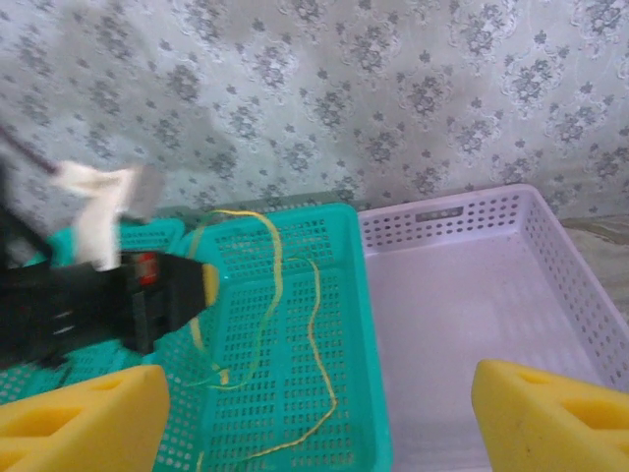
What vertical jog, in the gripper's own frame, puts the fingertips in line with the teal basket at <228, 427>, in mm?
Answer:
Go 336mm down.
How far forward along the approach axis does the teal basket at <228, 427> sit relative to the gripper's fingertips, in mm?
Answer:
Roughly 252mm ahead of the tips.
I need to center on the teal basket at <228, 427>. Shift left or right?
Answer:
The answer is left.
